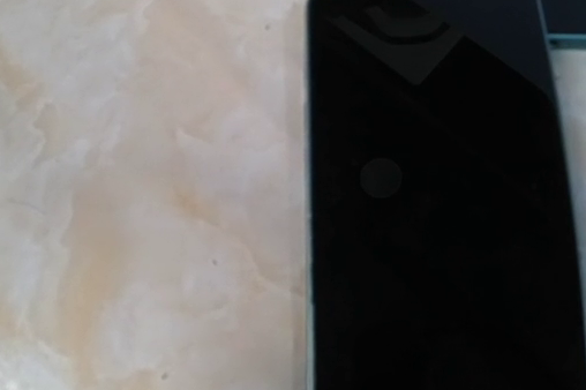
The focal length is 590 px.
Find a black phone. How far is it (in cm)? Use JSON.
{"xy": [445, 324], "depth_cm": 13.9}
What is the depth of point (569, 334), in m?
0.13
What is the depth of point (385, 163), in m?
0.16
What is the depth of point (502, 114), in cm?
15.2
